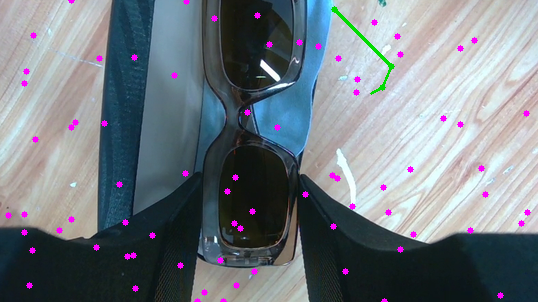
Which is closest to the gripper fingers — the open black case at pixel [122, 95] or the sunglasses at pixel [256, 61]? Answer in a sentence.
The jaws are nearer to one of the open black case at pixel [122, 95] and the sunglasses at pixel [256, 61], namely the sunglasses.
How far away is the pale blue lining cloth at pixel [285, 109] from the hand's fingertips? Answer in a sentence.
From the end effector fingertips to the pale blue lining cloth at pixel [285, 109] it is 3.9 centimetres.
